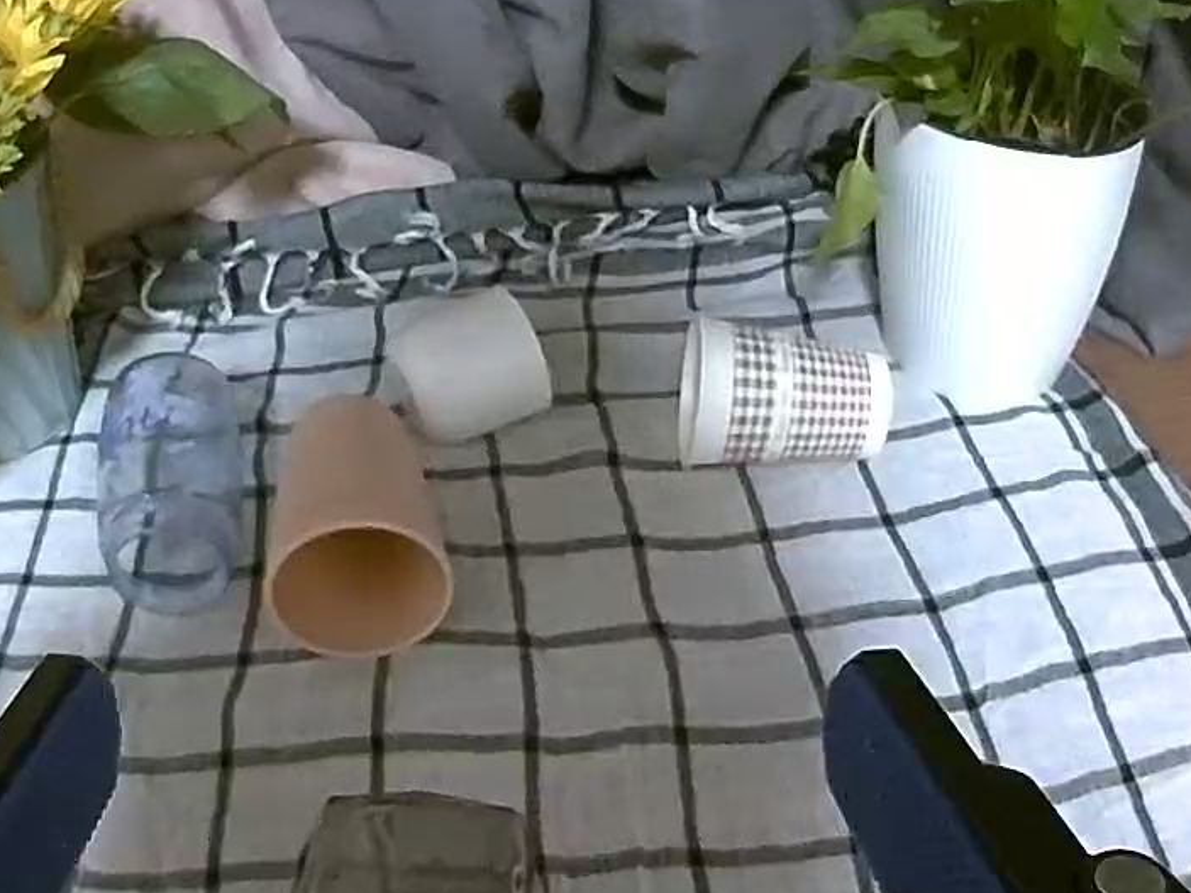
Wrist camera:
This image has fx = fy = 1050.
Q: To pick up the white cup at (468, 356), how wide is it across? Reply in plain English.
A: Probably around 6.8 centimetres.
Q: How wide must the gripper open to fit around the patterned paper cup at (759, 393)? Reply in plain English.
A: It's about 5.7 centimetres across.
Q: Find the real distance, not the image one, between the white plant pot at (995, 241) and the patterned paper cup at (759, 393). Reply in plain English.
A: Looks like 13.3 centimetres.
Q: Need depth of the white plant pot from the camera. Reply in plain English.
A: About 43.1 centimetres from the camera.
